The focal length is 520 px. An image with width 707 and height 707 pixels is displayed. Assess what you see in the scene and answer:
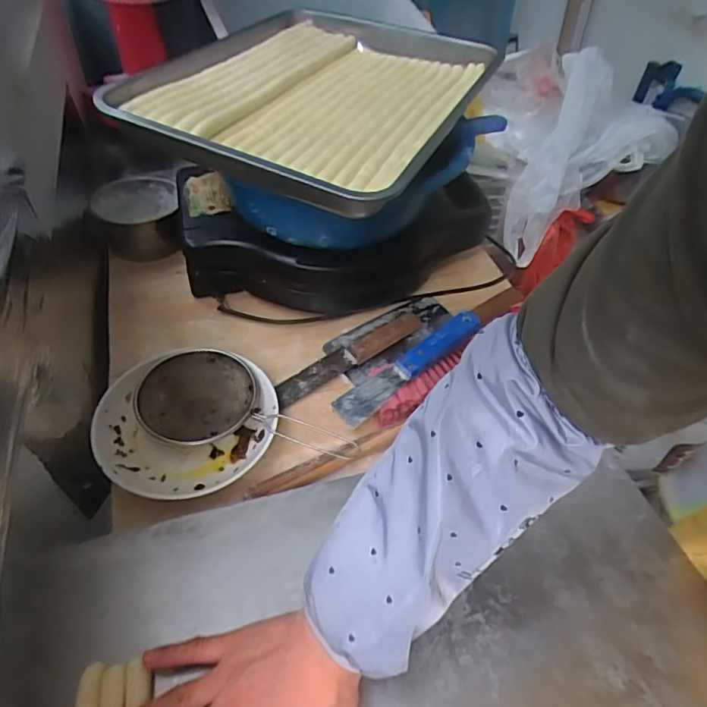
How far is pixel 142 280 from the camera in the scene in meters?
0.759

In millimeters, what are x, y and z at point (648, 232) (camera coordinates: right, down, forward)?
(139, -57, 243)

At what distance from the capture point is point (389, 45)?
0.730 metres

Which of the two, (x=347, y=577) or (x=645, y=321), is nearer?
(x=645, y=321)

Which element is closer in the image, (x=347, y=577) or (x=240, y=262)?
(x=347, y=577)

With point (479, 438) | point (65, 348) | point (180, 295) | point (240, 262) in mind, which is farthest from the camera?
point (180, 295)

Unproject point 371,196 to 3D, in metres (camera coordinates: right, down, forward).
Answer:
(0.015, -0.136, 0.448)

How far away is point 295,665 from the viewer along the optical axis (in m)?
0.366

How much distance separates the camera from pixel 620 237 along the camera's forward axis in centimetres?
26.1

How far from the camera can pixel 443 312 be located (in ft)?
2.493

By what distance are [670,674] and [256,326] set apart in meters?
0.573

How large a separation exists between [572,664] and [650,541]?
153 mm

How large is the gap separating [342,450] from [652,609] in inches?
12.73

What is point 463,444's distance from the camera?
32.4 cm

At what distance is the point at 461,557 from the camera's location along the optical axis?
0.342m

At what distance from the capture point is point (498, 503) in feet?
1.079

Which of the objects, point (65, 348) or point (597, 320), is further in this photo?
point (65, 348)

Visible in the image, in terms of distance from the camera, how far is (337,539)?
363 millimetres

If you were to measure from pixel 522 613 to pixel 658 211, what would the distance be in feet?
1.187

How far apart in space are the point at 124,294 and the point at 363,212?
0.414 meters

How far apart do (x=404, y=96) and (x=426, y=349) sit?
330mm

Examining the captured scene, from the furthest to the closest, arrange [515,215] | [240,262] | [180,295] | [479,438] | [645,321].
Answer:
[515,215]
[180,295]
[240,262]
[479,438]
[645,321]

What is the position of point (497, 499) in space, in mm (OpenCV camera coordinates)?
(91, 93, 329)
